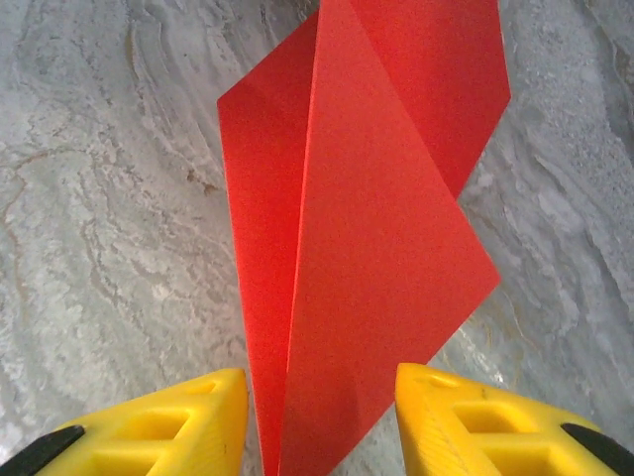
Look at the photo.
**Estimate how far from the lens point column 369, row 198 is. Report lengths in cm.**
9.0 centimetres

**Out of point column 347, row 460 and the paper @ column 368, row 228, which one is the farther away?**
point column 347, row 460

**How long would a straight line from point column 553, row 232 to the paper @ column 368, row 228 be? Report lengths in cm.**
11.5 centimetres

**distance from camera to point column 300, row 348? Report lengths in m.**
0.090 metres

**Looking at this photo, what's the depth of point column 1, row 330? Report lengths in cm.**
10.6 centimetres

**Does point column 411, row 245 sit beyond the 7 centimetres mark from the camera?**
yes

